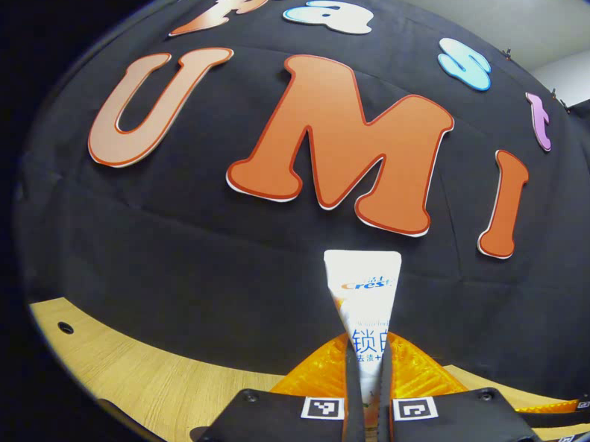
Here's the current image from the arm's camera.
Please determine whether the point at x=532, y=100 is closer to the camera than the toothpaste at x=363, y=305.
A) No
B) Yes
A)
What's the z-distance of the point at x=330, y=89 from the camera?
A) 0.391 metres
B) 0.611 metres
A)
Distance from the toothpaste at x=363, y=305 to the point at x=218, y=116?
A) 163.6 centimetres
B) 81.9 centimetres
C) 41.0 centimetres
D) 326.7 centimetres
C)
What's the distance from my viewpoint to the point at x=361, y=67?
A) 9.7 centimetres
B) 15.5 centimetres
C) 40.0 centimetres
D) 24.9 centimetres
C)
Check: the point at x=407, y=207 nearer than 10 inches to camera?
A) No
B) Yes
A)
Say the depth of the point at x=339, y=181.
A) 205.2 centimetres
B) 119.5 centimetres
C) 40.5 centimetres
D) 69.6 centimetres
C)
